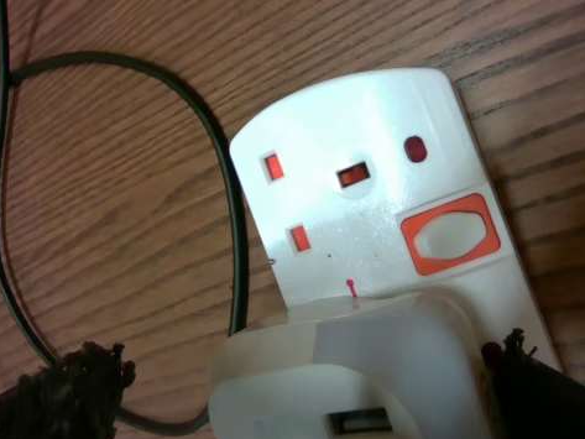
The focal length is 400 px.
Q1. Does the white adapter @ (371, 198) appear on the right-hand side relative to the gripper?
A1. yes

Q2. How far in front of the tool tip does the white adapter @ (371, 198) sit along the gripper's pointing direction, ignoring sideways offset? Use m.
A2. 0.026 m

Q3. Self-check: in my camera frame, up or down to aim at the white adapter @ (371, 198)?
A3. up

